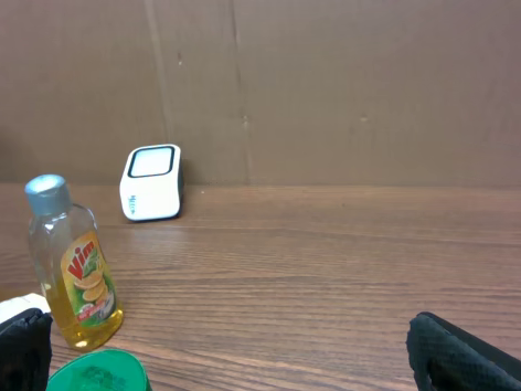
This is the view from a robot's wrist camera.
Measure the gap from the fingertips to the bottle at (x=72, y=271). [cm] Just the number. 25.4
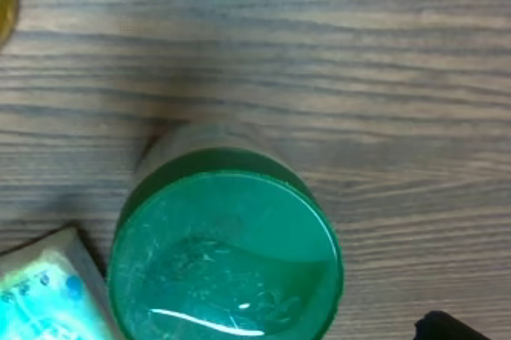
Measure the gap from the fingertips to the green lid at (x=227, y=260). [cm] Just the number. 3.4
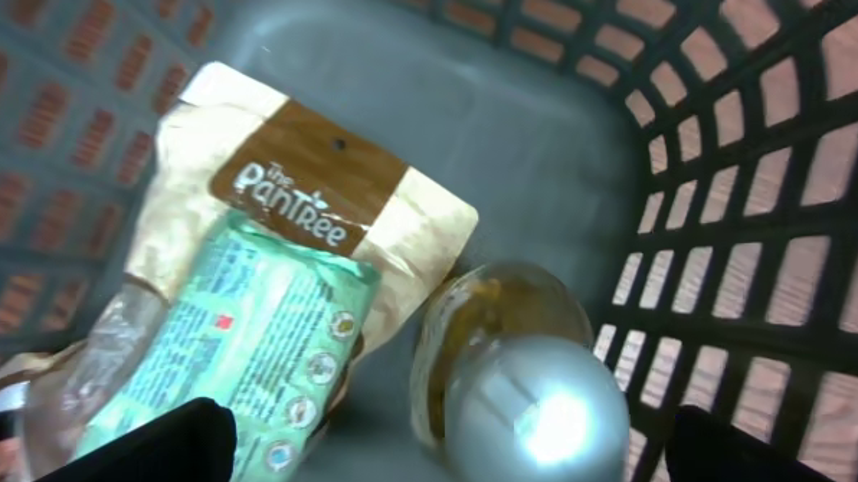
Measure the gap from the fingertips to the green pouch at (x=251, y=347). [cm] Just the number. 11.8
